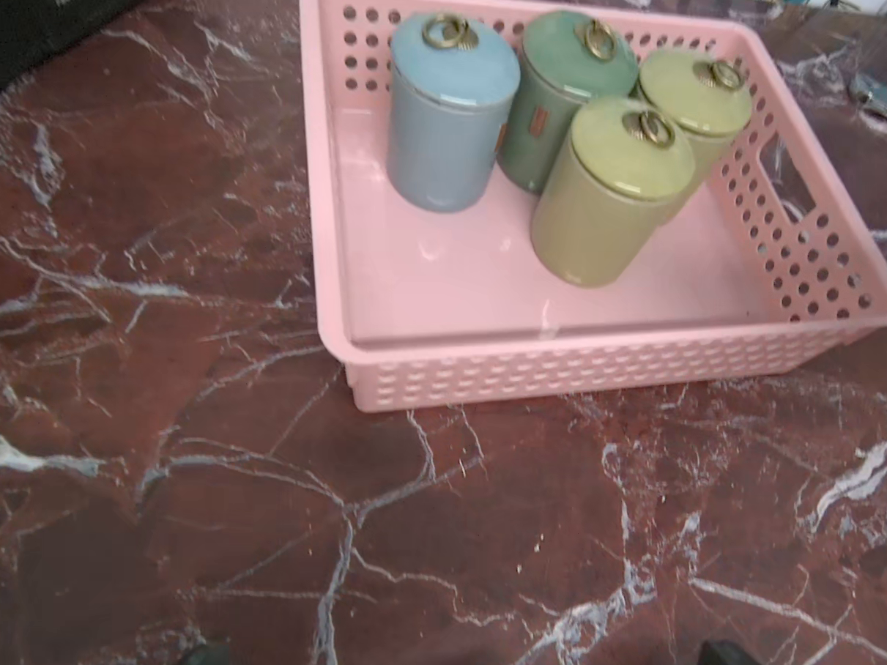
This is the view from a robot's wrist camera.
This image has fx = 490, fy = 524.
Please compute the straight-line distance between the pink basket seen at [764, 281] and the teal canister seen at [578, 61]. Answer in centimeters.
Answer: The distance is about 20.7 cm.
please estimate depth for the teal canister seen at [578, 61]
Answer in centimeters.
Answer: That's 31.2 cm.
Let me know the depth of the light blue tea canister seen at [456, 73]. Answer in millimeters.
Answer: The camera is 285 mm from the light blue tea canister seen at [456, 73].
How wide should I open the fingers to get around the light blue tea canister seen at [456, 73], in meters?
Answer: Somewhere near 0.072 m.
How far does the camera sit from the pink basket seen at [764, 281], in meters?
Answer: Estimated at 0.377 m.
